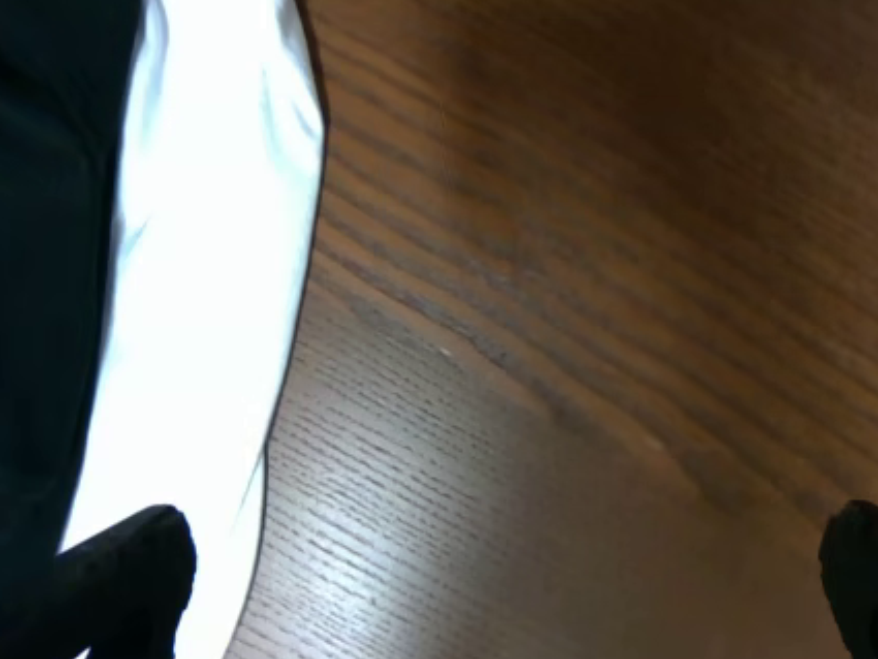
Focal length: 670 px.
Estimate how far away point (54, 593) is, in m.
0.067
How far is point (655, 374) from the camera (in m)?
0.233
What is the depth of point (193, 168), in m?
0.211
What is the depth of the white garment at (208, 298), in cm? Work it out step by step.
Real size ≈ 5.7 cm
Edges: (115, 285), (295, 311)
Size in pixels = √((295 - 115)² + (311 - 285)²) = 182 px
Depth = focal length · real size / size in pixels = 670 · 5.7 / 182 = 21.0 cm
